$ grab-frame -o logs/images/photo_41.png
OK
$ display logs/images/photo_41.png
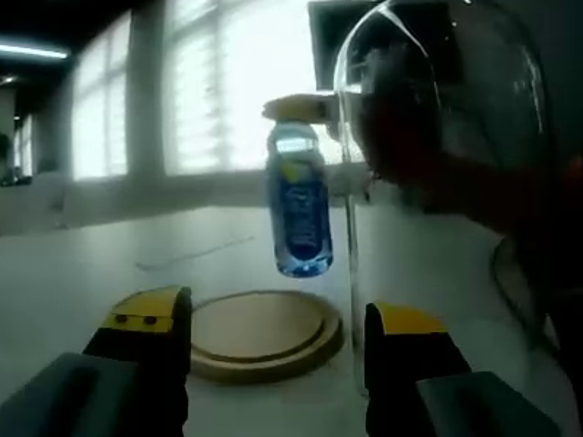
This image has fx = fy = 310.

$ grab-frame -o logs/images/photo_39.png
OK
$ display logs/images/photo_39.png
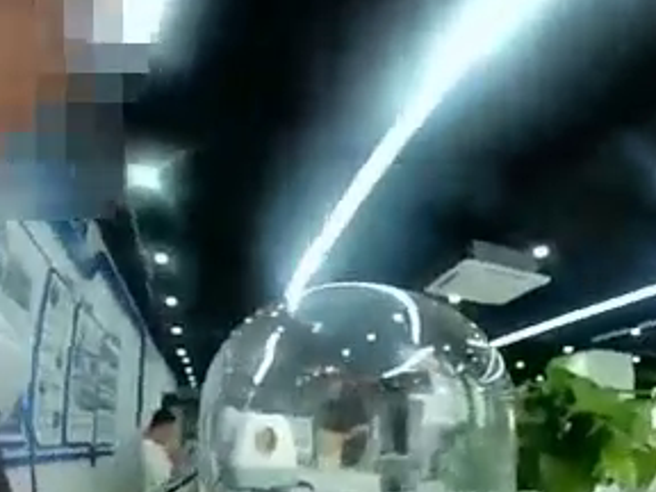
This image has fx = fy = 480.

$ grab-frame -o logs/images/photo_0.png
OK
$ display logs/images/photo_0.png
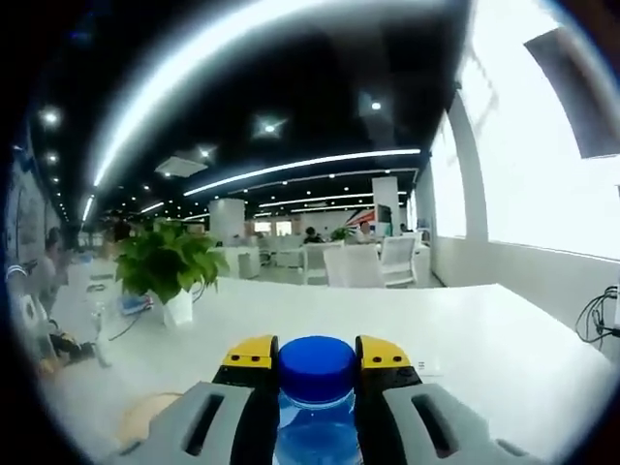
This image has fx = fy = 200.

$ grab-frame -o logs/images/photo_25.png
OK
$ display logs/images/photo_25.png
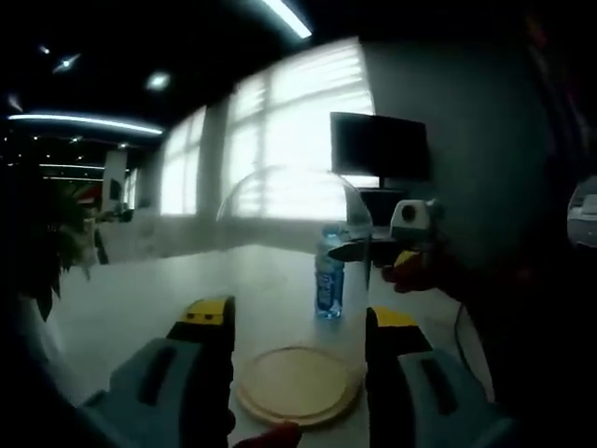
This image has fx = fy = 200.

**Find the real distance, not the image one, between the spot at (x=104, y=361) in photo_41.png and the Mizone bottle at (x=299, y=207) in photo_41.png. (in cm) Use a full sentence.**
As the crow flies, the spot at (x=104, y=361) in photo_41.png to the Mizone bottle at (x=299, y=207) in photo_41.png is 30.5 centimeters.

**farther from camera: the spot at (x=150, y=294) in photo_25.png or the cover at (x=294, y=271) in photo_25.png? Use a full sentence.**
For the spot at (x=150, y=294) in photo_25.png versus the cover at (x=294, y=271) in photo_25.png, the deeper object is the cover at (x=294, y=271) in photo_25.png.

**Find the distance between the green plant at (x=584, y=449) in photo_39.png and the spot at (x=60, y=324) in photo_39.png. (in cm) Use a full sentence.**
From the green plant at (x=584, y=449) in photo_39.png to the spot at (x=60, y=324) in photo_39.png it is 347.4 centimeters.

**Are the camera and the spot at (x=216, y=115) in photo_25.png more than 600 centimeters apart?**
no

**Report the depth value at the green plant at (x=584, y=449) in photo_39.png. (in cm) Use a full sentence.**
The green plant at (x=584, y=449) in photo_39.png is at a depth of 53.7 centimeters.

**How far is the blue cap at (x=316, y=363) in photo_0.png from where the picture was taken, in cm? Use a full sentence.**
By my estimate, the blue cap at (x=316, y=363) in photo_0.png is 8.0 centimeters from the camera.

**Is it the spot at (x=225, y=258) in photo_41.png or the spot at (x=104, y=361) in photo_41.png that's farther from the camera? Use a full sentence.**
Depth comparison of the spot at (x=225, y=258) in photo_41.png and the spot at (x=104, y=361) in photo_41.png: the farther is the spot at (x=225, y=258) in photo_41.png.

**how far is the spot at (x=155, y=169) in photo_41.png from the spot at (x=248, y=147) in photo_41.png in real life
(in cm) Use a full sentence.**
The distance from the spot at (x=248, y=147) in photo_41.png to the spot at (x=155, y=169) in photo_41.png is 109.3 centimeters.

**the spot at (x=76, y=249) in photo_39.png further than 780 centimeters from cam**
no

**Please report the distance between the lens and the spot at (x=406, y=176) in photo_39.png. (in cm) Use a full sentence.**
Measured from the camera, the spot at (x=406, y=176) in photo_39.png is 341.5 centimeters away.

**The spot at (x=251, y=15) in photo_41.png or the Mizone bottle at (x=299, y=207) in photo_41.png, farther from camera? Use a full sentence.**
Of the spot at (x=251, y=15) in photo_41.png and the Mizone bottle at (x=299, y=207) in photo_41.png, the more remote from the camera is the spot at (x=251, y=15) in photo_41.png.

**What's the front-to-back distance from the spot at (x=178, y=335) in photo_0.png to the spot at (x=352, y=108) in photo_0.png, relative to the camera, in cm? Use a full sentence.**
Relative to the spot at (x=178, y=335) in photo_0.png, the spot at (x=352, y=108) in photo_0.png is further back by 213.6 centimeters.

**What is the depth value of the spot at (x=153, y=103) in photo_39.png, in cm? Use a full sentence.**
By my estimate, the spot at (x=153, y=103) in photo_39.png is 298.6 centimeters from the camera.

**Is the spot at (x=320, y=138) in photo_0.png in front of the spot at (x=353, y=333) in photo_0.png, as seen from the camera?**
no

